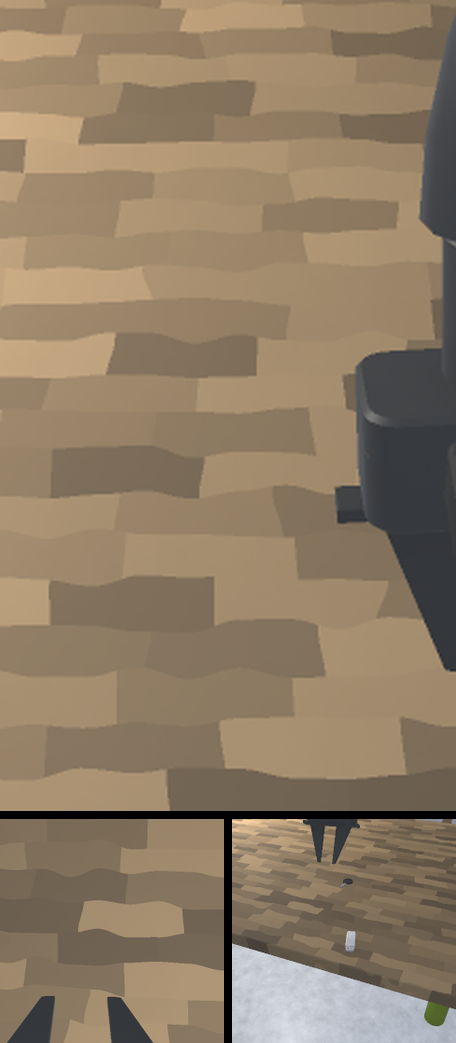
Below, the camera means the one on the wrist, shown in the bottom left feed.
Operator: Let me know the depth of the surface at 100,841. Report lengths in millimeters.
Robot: The camera is 255 mm from the surface at 100,841.
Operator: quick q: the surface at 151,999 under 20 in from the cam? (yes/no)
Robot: yes
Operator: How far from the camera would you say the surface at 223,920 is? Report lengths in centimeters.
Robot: Roughly 25.3 cm.
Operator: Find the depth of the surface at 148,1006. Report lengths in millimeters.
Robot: 245 mm.
